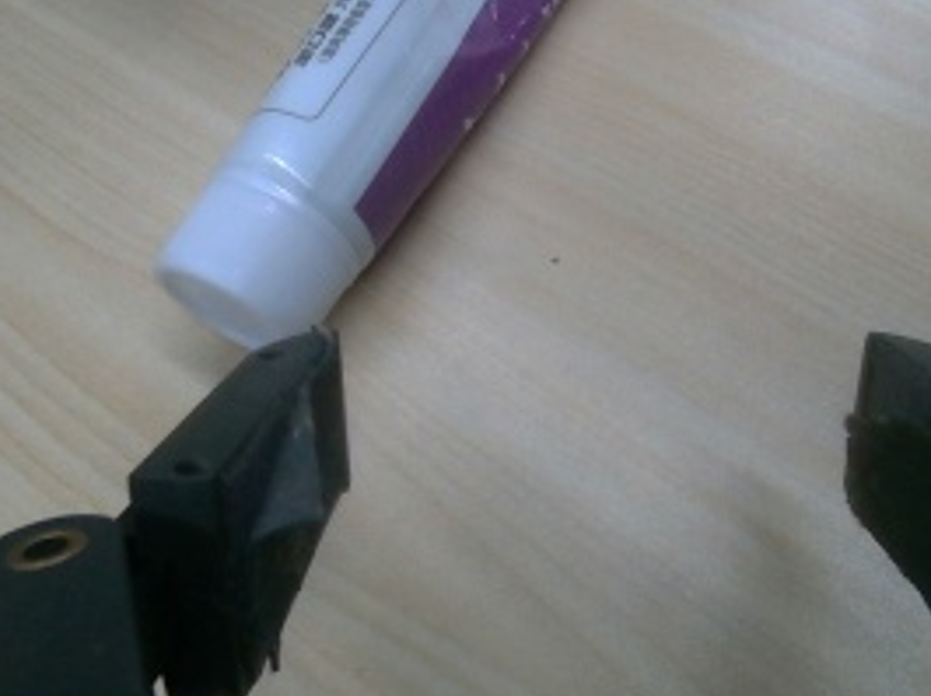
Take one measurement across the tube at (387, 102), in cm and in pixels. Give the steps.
True size ≈ 3.2 cm
Edges: (303, 45), (453, 148)
Size in pixels = √((453 − 303)² + (148 − 45)²) = 182 px
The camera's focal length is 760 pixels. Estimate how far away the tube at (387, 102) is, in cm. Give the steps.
Distance from the camera = focal length × true size ÷ size in pixels = 760 × 3.2 ÷ 182 = 13.4 cm
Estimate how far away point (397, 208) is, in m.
0.136
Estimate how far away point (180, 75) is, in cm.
17.2
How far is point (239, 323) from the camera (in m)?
0.121
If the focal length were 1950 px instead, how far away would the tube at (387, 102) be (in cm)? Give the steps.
Distance from the camera = focal length × true size ÷ size in pixels = 1950 × 3.2 ÷ 182 = 34.3 cm
